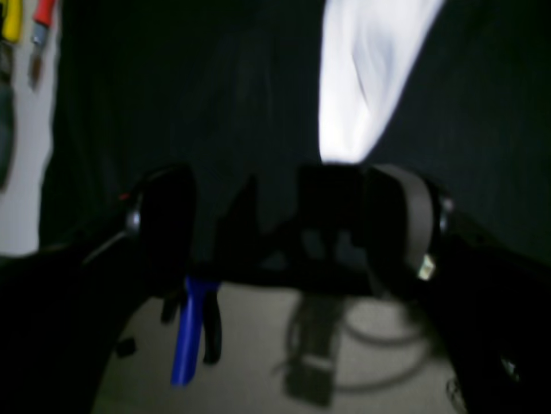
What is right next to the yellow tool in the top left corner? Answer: A tool with a red handle
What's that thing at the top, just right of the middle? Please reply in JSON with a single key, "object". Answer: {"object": "a white tapering piece, possibly cloth or paper"}
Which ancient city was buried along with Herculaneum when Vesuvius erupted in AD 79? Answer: Pompeii
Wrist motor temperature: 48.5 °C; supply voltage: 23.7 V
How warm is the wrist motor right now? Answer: 48.5 °C
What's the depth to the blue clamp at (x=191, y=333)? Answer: 29.8 cm
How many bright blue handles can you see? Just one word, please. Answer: One
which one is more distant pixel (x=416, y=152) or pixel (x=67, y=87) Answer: pixel (x=67, y=87)
